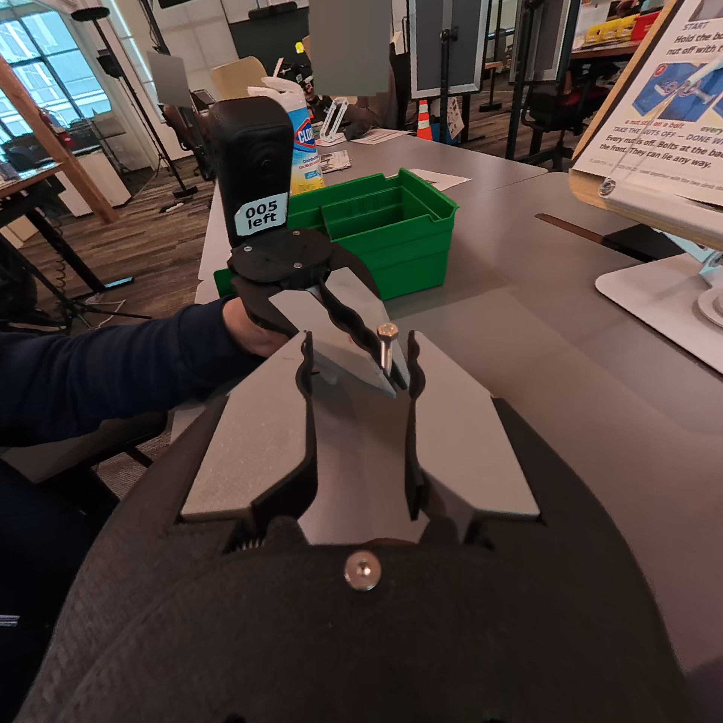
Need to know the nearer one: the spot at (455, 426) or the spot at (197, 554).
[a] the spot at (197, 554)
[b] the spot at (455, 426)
[a]
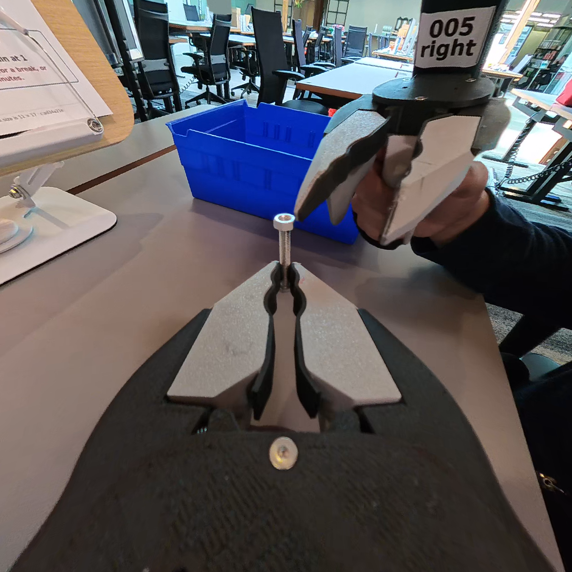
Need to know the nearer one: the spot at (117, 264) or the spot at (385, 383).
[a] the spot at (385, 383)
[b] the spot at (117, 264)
[a]
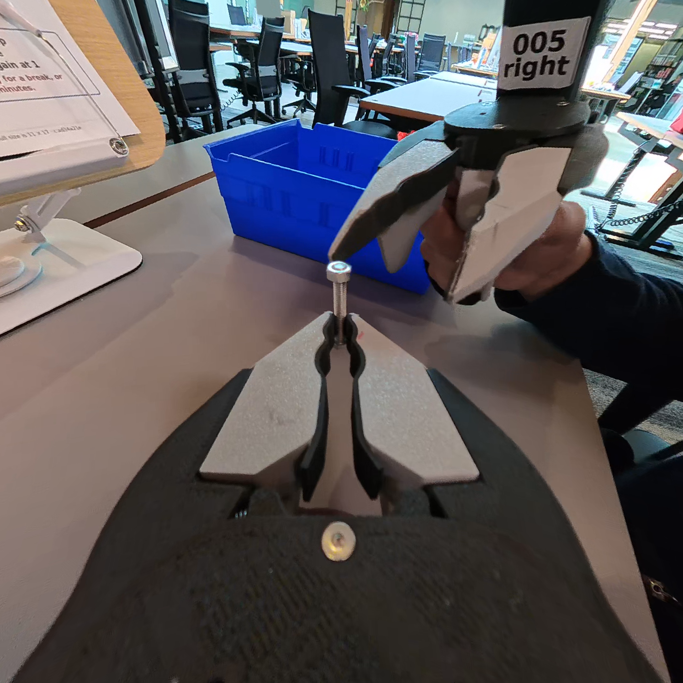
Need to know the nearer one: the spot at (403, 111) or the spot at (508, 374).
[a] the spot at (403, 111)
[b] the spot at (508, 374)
[b]
